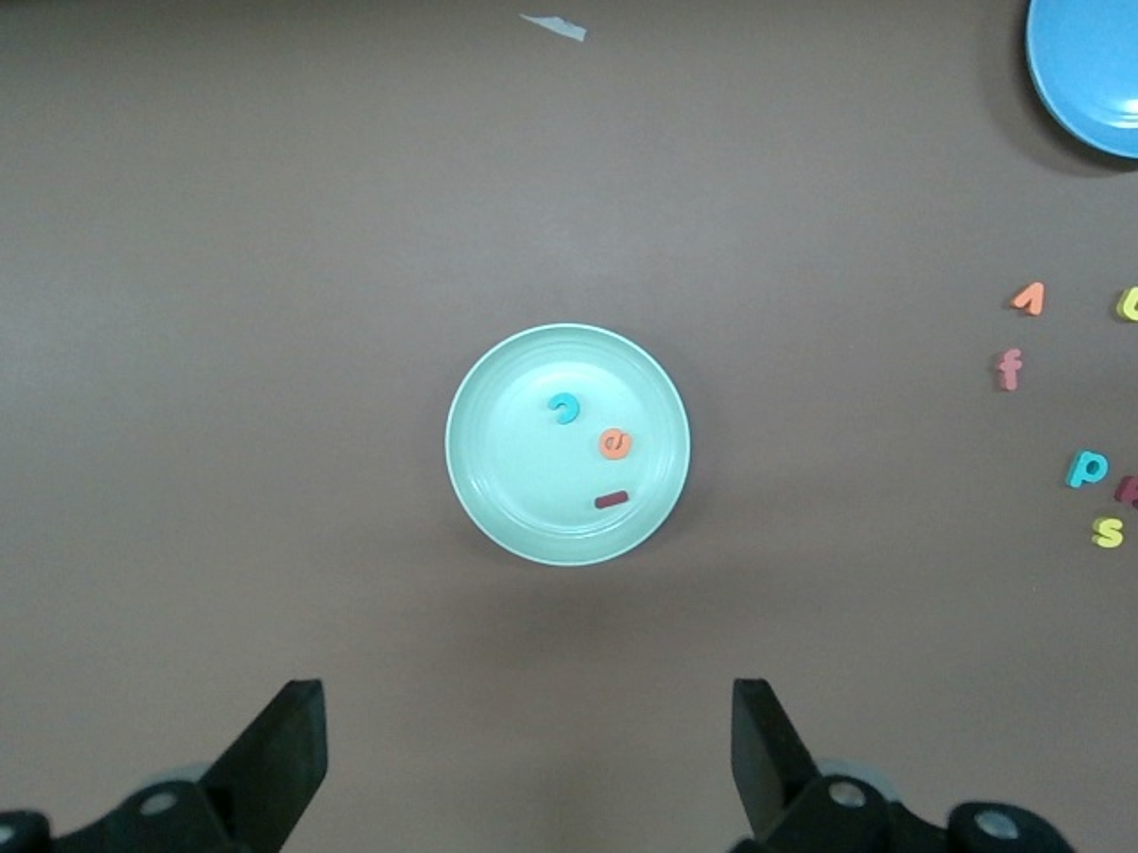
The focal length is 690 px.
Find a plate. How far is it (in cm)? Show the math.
Location: (566, 425)
Opposite edges: (447, 444), (689, 444)
Size in pixels = 689 - 447 = 242 px
Physical size ≈ 19.5 cm
Distance from the camera = focal length · physical size / size in pixels = 690 · 19.5 / 242 = 55.6 cm
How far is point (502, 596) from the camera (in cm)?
59.8
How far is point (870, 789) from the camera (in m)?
0.105
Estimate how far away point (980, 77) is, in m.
0.538
